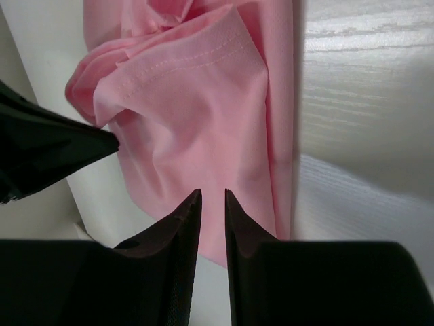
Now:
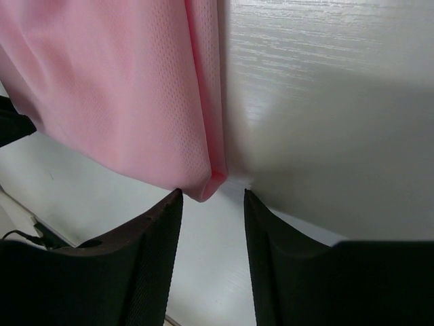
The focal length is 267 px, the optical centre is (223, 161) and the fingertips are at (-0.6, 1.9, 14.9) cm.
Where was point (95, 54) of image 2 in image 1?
[203, 182]
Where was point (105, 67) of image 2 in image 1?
[209, 191]
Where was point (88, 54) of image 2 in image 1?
[198, 180]
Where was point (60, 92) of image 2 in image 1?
[173, 201]
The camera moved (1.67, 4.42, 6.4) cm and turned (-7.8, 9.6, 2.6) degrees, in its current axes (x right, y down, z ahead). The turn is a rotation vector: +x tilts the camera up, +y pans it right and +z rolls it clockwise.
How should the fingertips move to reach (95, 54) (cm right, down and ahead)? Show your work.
Match in image 1: (203, 182)
Lens distortion: small
Without the rotation = (203, 182) rotated by (7.8, -9.6, -2.6) degrees = (157, 148)
Shift in y = 148 − 54 = 94 px
Pixels from centre = 148 − 161 = -13 px
Depth = (focal length × move down − pixels from centre × move ahead) ÷ shift = (267 × 4.42 − (-13) × 6.4) ÷ 94 = (1180.14 − (-83.2)) ÷ 94 = 1263.34 ÷ 94 = 13.4 cm
Right of the camera = (x − centre x) × depth ÷ focal length = (95 − 223) × 13.4 ÷ 267 = -6.4 cm
Down from the camera = (y − centre y) × depth ÷ focal length = (54 − 161) × 13.4 ÷ 267 = -5.4 cm
From the fingertips = (right, down, depth) − fingertips = (-6.4, -5.4, 13.4) − (-0.6, 1.9, 14.9) = (-5.8, -7.3, -1.5) cm
Would the fingertips close on that exact spot? no
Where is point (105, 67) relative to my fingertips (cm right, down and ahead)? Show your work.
Match in image 1: (209, 191)
Lens distortion: small
Without the rotation = (209, 191) rotated by (7.8, -9.6, -2.6) degrees = (164, 156)
Shift in y = 156 − 67 = 89 px
Pixels from centre = 156 − 161 = -5 px
Depth = (focal length × move down − pixels from centre × move ahead) ÷ shift = (267 × 4.42 − (-5) × 6.4) ÷ 89 = (1180.14 − (-32)) ÷ 89 = 1212.14 ÷ 89 = 13.6 cm
Right of the camera = (x − centre x) × depth ÷ focal length = (105 − 223) × 13.6 ÷ 267 = -6.0 cm
Down from the camera = (y − centre y) × depth ÷ focal length = (67 − 161) × 13.6 ÷ 267 = -4.8 cm
From the fingertips = (right, down, depth) − fingertips = (-6.0, -4.8, 13.6) − (-0.6, 1.9, 14.9) = (-5.4, -6.7, -1.3) cm
Would the fingertips close on that exact spot? no
